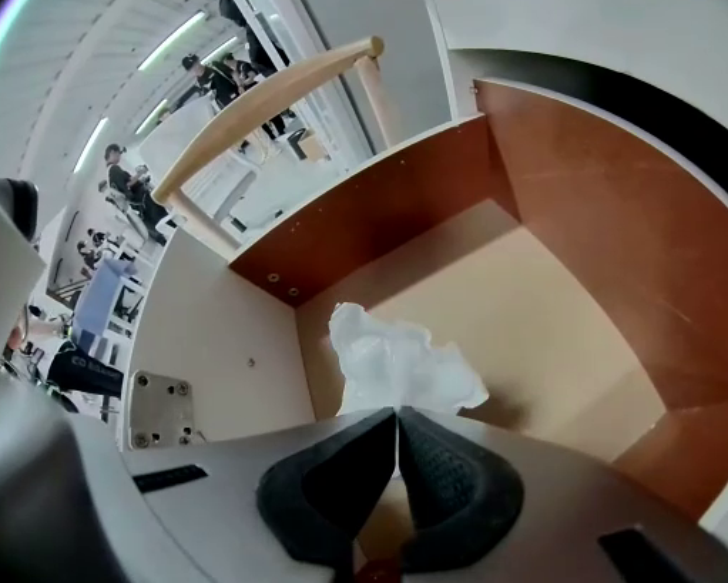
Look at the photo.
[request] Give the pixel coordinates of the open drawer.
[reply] x=566, y=297
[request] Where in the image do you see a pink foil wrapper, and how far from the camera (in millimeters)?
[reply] I can't find the pink foil wrapper in this picture.
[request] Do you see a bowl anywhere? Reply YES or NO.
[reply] NO
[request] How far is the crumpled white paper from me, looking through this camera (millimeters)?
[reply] The crumpled white paper sits about 116 millimeters away.
